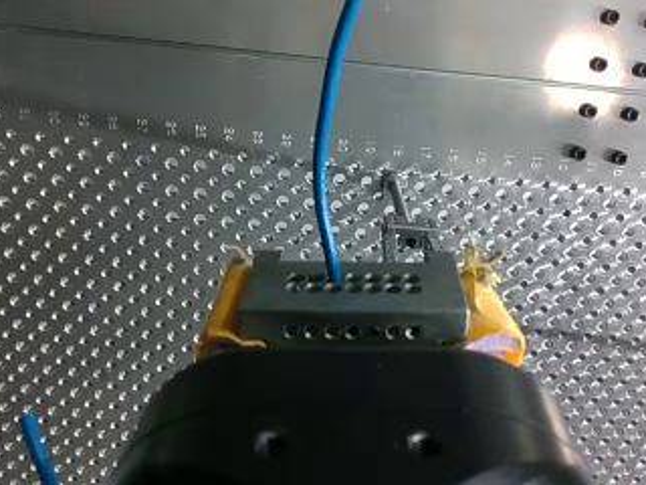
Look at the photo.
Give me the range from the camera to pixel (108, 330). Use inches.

19.2 in

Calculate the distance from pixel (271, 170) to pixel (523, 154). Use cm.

18.2 cm

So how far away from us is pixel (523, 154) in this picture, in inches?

16.9 in

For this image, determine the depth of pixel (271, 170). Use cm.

43.8 cm

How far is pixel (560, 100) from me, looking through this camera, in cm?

41.4 cm

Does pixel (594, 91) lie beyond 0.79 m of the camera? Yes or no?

no

